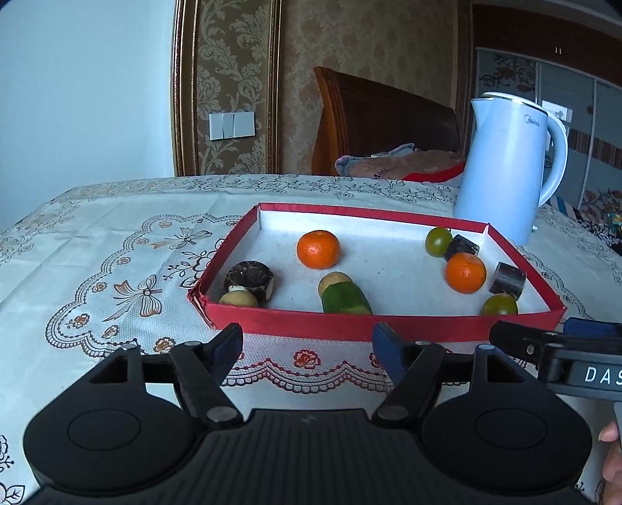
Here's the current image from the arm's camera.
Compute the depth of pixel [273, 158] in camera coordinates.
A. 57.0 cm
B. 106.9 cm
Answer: B. 106.9 cm
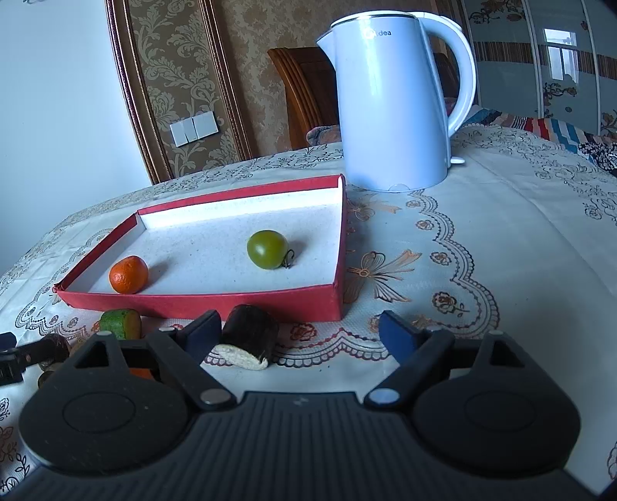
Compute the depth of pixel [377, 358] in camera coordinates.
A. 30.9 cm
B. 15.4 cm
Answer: B. 15.4 cm
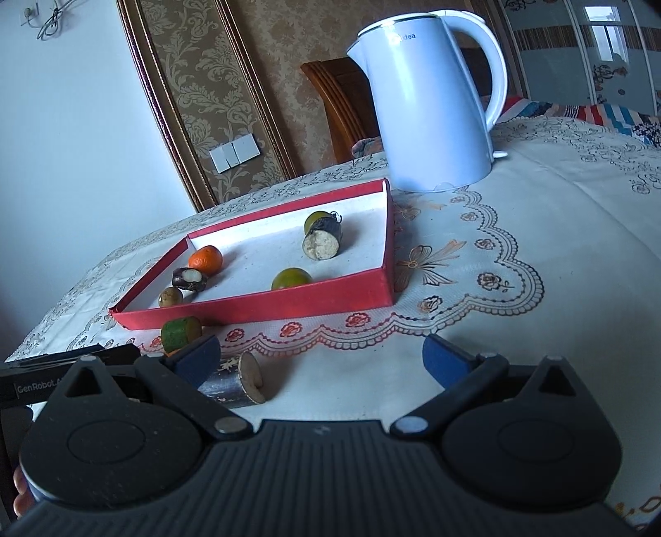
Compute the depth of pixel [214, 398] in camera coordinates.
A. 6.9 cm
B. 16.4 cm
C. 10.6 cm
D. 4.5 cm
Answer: B. 16.4 cm
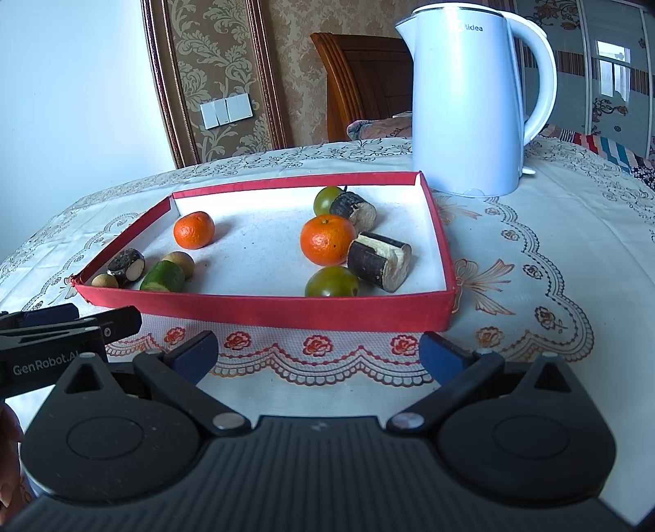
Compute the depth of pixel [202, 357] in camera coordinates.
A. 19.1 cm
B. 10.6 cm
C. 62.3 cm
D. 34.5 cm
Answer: B. 10.6 cm
